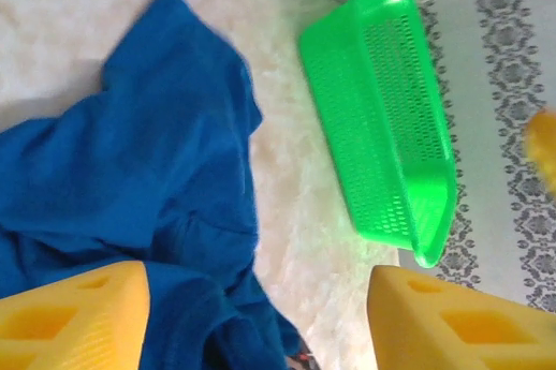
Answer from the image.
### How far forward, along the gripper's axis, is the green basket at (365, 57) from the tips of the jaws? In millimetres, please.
about 375 millimetres

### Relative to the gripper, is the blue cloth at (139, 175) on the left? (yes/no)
yes

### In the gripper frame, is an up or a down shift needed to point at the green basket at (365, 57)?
down

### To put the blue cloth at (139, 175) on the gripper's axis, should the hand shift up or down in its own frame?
down

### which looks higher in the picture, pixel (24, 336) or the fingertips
the fingertips

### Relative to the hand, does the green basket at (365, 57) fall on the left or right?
right

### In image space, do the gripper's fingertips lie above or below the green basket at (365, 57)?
below

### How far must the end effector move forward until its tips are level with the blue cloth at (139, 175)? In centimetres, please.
about 17.1 centimetres

